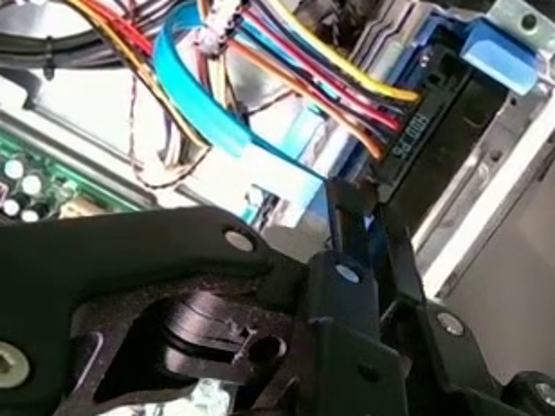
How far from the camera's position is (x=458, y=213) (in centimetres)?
17.8

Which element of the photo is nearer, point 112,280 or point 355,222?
point 112,280

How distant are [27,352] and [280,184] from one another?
0.10 metres

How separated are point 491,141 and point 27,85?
0.22 metres

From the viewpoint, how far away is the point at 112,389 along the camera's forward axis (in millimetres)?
100

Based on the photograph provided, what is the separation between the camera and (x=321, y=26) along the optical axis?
283mm

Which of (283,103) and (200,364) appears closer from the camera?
(200,364)

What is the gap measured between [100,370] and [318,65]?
91mm

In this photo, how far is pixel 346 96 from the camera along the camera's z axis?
0.539 feet

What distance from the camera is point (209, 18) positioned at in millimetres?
155

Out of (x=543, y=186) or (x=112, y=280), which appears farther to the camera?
(x=543, y=186)

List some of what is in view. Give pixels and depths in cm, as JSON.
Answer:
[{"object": "disk", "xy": [431, 103], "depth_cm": 16.2}]

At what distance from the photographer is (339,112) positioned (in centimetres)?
16.7

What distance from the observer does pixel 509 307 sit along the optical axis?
0.895ft

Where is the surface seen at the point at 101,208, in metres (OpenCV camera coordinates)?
(-0.077, 0.001, 0.321)

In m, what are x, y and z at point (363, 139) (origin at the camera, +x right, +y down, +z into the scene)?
(0.020, -0.016, 0.166)

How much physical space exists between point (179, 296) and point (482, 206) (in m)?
0.10

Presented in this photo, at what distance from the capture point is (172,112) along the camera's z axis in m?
0.29
